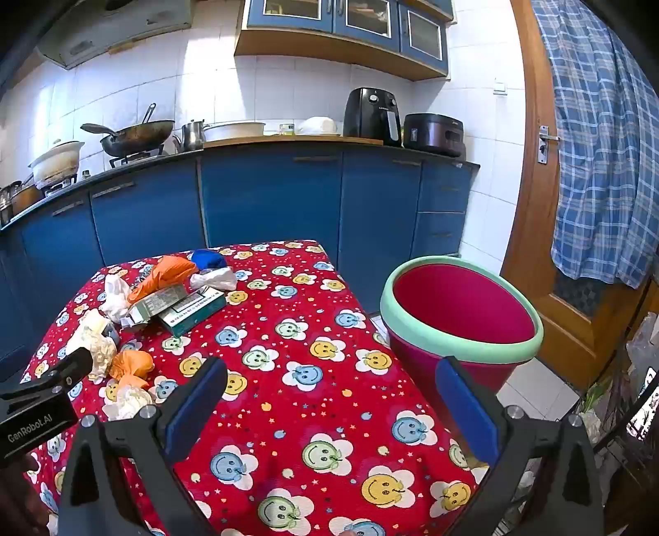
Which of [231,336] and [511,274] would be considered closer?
[231,336]

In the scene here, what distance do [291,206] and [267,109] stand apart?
25.97 inches

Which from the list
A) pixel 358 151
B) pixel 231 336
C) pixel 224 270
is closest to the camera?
pixel 231 336

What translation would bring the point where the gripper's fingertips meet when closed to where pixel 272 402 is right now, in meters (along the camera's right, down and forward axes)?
(-0.052, 0.068, 0.076)

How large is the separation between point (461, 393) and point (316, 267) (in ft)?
1.244

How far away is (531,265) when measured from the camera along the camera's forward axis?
0.880 meters

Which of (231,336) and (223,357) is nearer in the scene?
(223,357)

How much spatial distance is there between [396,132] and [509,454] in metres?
1.115

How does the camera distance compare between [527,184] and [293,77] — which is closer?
[527,184]

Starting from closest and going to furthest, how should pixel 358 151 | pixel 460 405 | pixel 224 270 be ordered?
1. pixel 460 405
2. pixel 224 270
3. pixel 358 151

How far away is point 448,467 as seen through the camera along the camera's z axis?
14.2 cm

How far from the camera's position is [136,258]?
24.49 inches

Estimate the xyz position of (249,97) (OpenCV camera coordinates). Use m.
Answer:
(-0.388, -0.906, 0.916)

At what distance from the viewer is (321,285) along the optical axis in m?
0.387

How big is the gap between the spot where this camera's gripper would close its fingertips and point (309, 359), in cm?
13.4

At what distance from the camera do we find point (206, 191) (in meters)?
0.645

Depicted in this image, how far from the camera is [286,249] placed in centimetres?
52.0

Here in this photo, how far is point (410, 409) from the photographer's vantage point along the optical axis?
19.7 cm

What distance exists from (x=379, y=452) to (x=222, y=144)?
2.417 feet

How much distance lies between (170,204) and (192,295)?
1.554 feet

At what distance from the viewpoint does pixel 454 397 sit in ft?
0.285

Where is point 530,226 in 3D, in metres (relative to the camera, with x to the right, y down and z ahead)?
(0.893, -0.266, 0.843)

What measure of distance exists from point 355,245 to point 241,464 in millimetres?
889

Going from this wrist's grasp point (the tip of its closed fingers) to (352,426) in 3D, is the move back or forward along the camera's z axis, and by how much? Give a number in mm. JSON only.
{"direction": "forward", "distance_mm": 57}

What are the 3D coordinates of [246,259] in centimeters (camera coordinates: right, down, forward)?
(-16.3, -5.3, 47.6)

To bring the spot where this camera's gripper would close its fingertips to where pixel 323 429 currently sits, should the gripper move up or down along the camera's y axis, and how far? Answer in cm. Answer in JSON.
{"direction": "down", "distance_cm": 8.1}

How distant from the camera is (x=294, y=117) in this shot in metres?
1.062
